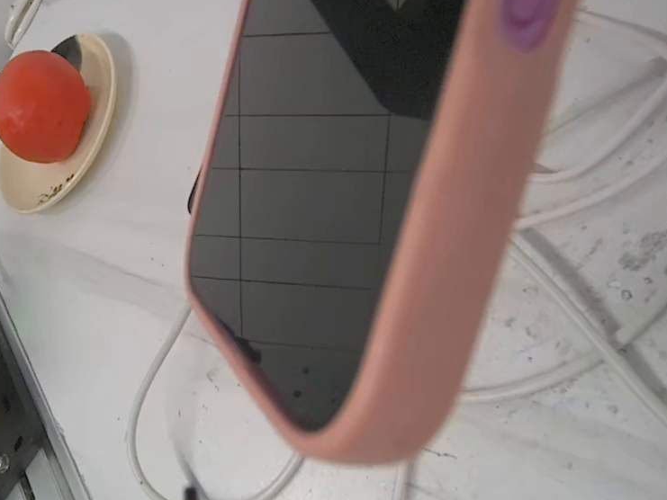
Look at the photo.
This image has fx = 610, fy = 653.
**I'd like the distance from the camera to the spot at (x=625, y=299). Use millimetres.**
~252 millimetres

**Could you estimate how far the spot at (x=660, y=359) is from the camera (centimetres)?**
~24.2 centimetres

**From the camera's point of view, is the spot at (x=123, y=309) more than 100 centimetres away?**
no

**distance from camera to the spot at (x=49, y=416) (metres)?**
~0.393 metres

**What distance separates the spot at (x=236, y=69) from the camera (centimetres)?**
~10.6 centimetres

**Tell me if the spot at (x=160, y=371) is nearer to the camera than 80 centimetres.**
yes

